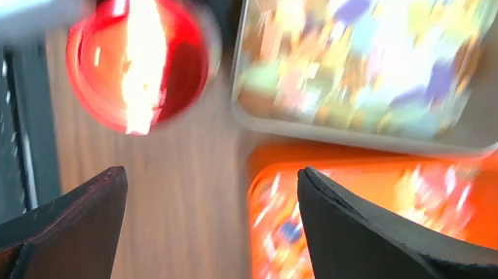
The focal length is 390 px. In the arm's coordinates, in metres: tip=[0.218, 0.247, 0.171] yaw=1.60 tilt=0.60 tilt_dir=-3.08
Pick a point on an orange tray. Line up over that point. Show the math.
Orange tray: at (490, 228)
Going straight down, the gripper lands at: (216, 95)
Gap right in the picture ≈ 0.213 m
Gap up in the picture ≈ -0.096 m
Picture right, in the arm's axes = (cos(yaw), sin(yaw)) = (cos(1.60), sin(1.60)) = (-0.029, 1.000)
Picture up, in the arm's axes = (-sin(yaw), cos(yaw)) = (-1.000, -0.029)
Move = gap right × picture right + gap up × picture up = 0.213 × (-0.029, 1.000) + (-0.096) × (-1.000, -0.029) = (0.090, 0.216) m
Target = tip + move = (0.218, 0.247) + (0.090, 0.216) = (0.308, 0.463) m
Distance to move = √(0.090² + 0.216²) = 0.234 m
Already lined up (within 0.02 m)? 0.234 ≥ 0.02, so no
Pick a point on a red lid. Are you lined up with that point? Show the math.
Red lid: at (137, 56)
Going straight down, the gripper lands at: (216, 95)
Gap right in the picture ≈ -0.033 m
Gap up in the picture ≈ 0.042 m
Picture right, in the arm's axes = (cos(yaw), sin(yaw)) = (cos(1.60), sin(1.60)) = (-0.029, 1.000)
Picture up, in the arm's axes = (-sin(yaw), cos(yaw)) = (-1.000, -0.029)
Move = gap right × picture right + gap up × picture up = -0.033 × (-0.029, 1.000) + 0.042 × (-1.000, -0.029) = (-0.041, -0.034) m
Target = tip + move = (0.218, 0.247) + (-0.041, -0.034) = (0.177, 0.213) m
Distance to move = √((-0.041)² + (-0.034)²) = 0.053 m
Lined up (within 0.02 m)? 0.053 ≥ 0.02, so no
